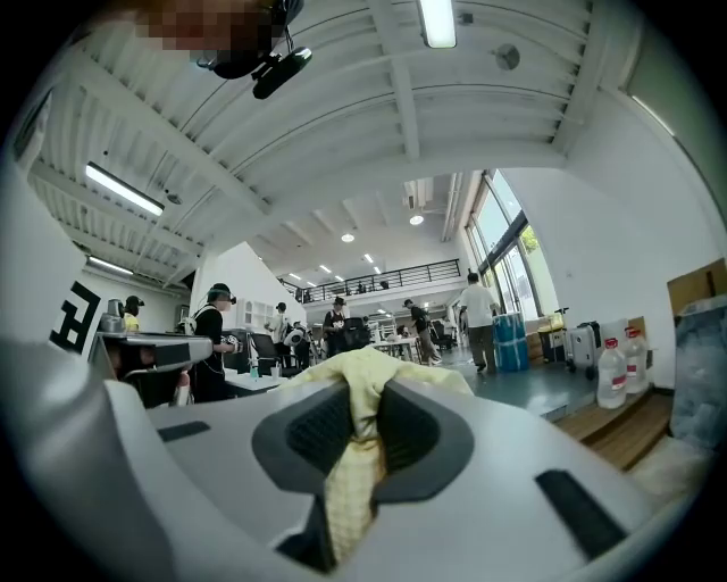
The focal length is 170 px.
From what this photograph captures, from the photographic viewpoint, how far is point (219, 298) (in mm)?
1336

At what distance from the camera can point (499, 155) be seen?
1.285 m

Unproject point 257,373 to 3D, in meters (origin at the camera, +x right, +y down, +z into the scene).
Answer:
(-1.203, 0.890, 1.554)

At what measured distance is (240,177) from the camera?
60.05 inches

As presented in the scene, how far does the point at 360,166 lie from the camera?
166.7 cm

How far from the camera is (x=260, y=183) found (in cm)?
168.8

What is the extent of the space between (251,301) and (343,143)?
12.919 feet

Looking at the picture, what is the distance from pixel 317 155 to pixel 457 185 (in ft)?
14.986

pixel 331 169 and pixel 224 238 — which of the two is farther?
pixel 224 238

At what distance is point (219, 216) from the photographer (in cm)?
198.1

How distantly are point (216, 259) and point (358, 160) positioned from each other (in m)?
3.157

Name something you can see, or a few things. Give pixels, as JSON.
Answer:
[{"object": "yellow garment", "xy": [354, 456]}]

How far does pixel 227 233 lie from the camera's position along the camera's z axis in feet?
7.391

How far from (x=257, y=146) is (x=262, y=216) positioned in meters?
0.940

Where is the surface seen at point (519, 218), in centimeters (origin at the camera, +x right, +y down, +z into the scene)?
(313.8, -150.2, 274.2)

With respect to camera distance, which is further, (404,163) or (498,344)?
(498,344)

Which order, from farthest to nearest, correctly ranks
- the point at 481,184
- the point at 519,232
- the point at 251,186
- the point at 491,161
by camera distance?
the point at 481,184
the point at 519,232
the point at 251,186
the point at 491,161

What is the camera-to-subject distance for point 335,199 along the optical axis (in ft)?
6.009
